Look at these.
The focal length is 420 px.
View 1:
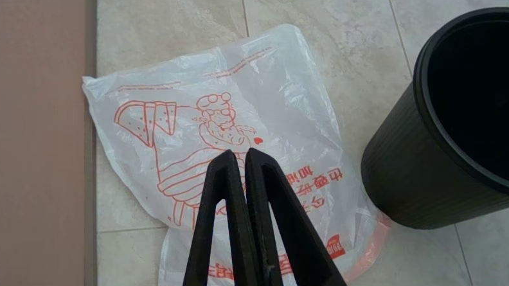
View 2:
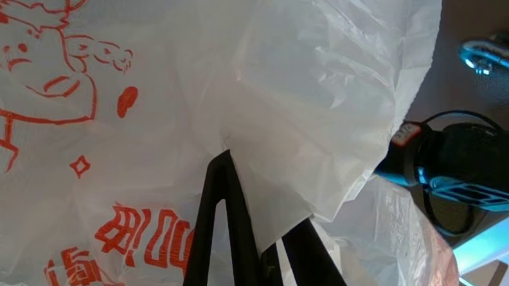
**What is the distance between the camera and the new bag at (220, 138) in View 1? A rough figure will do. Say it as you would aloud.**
seventy centimetres

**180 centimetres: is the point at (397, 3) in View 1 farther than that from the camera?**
no

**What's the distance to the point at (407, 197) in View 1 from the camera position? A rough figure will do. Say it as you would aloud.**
sixty-three centimetres

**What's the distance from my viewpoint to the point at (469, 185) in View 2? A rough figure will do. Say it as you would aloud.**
forty-seven centimetres

